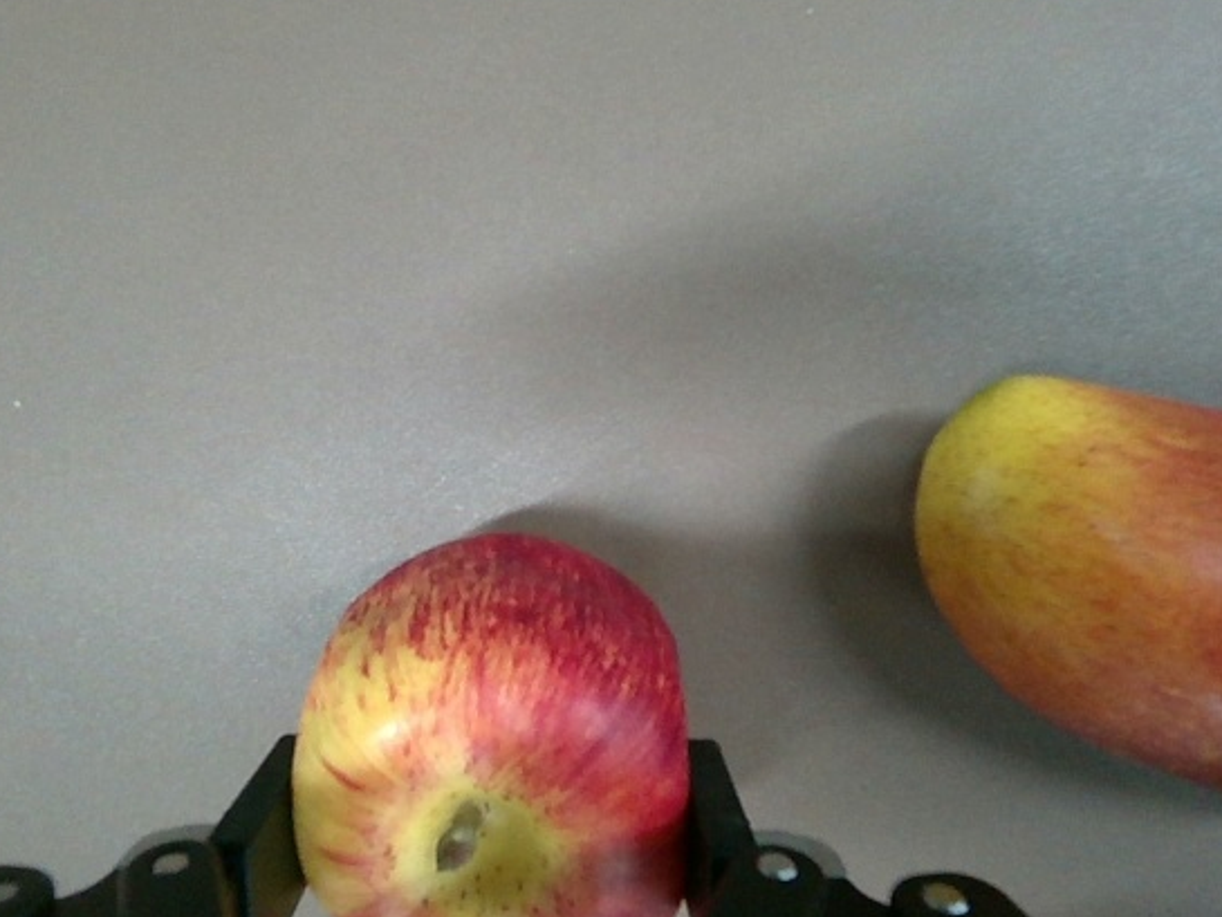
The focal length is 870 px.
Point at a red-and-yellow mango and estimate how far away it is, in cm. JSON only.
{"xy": [1115, 581], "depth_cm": 13.4}
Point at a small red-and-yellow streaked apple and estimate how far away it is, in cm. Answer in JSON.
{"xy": [492, 765], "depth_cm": 12.8}
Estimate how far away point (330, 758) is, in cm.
13.1
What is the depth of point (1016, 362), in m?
0.18
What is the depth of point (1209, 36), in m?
0.17
